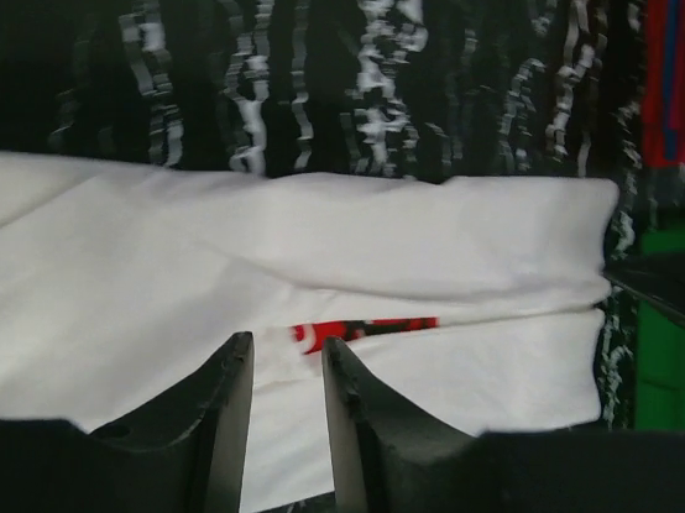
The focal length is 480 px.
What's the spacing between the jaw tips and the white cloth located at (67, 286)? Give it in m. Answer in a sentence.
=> Distance from the claw tips to the white cloth located at (67, 286) is estimated at 0.159 meters.
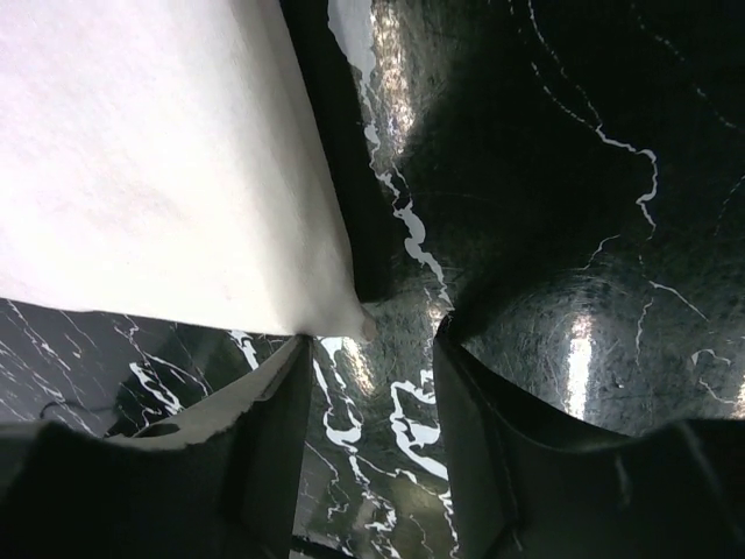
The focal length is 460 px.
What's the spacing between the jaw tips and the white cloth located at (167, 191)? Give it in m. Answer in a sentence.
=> Distance from the claw tips to the white cloth located at (167, 191) is estimated at 0.076 meters.
